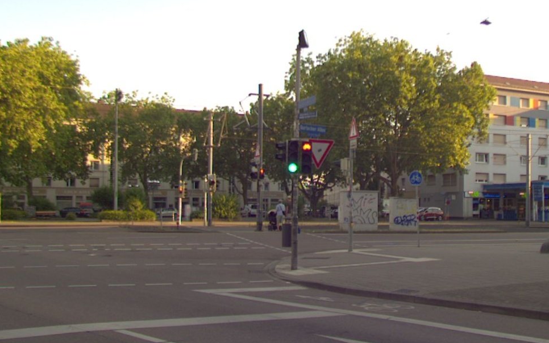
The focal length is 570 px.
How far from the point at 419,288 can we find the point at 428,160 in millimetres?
50161

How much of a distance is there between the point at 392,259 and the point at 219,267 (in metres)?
5.11

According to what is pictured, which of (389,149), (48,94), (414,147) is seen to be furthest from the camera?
(389,149)

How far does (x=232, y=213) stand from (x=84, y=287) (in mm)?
44458

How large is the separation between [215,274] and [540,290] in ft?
24.0

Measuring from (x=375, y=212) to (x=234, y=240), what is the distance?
28.8 ft

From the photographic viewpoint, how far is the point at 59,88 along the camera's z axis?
172 feet

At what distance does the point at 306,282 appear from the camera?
1125cm

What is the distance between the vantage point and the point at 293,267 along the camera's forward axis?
1520cm

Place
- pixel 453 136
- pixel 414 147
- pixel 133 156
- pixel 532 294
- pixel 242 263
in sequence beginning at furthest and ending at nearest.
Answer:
pixel 133 156 → pixel 414 147 → pixel 453 136 → pixel 242 263 → pixel 532 294

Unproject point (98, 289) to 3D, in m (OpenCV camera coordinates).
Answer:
(-3.30, 2.17, 10.86)

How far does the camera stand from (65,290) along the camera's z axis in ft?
34.7

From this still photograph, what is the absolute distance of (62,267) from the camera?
47.6ft

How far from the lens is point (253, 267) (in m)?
15.5

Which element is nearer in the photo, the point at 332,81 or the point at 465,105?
the point at 332,81

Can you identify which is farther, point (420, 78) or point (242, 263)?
point (420, 78)

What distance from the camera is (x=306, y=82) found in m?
71.3

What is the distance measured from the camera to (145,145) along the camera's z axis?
77382mm

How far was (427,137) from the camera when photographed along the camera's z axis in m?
55.3

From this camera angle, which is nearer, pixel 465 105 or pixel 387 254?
pixel 387 254

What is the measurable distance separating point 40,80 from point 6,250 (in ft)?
124

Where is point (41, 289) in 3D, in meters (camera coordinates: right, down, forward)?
(-4.18, 2.09, 10.45)

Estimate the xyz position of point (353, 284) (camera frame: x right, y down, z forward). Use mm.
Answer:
(1519, 2089, 10635)
